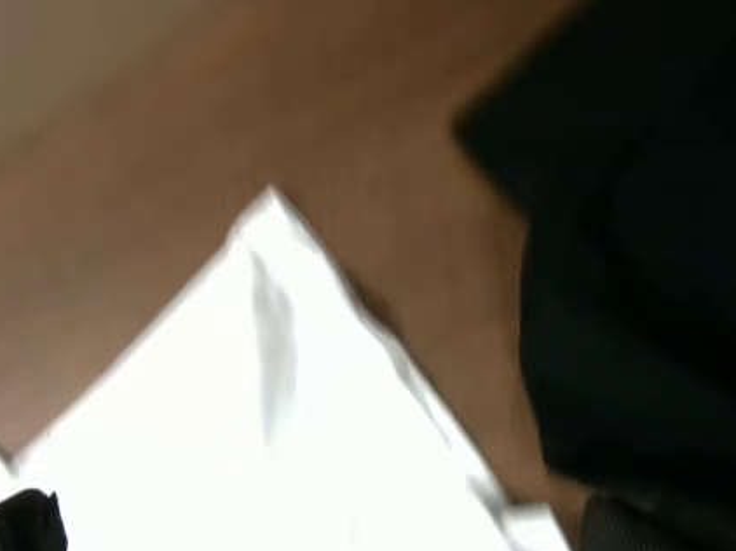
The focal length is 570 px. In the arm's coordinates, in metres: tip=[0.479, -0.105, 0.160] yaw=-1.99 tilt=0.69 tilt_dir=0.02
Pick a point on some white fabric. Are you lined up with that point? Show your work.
White fabric: at (262, 468)
Spot straight below the gripper: (448, 458)
Error right in the image: about -0.092 m
Error up in the image: about -0.008 m
Image right, in the arm's axes = (cos(yaw), sin(yaw)) = (cos(-1.99), sin(-1.99)) = (-0.407, -0.913)
Image up, in the arm's axes = (-sin(yaw), cos(yaw)) = (0.913, -0.407)
Move = error right * image right + error up * image up = -0.092 * (-0.407, -0.913) + (-0.008) * (0.913, -0.407) = (0.030, 0.087) m
Goal = tip + move = (0.479, -0.105) + (0.030, 0.087) = (0.509, -0.018) m
Length of the move = sqrt(0.030^2 + 0.087^2) = 0.092 m
Lined up (within 0.02 m)? 0.092 >= 0.02, so no
